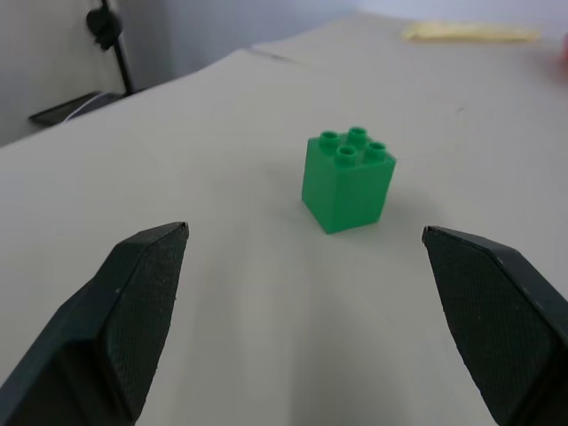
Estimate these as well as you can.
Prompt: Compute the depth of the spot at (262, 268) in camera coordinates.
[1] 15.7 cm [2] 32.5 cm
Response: 1

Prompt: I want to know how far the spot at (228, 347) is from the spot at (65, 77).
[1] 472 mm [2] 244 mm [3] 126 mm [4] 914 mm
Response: 4

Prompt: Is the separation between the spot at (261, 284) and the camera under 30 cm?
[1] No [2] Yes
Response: 2

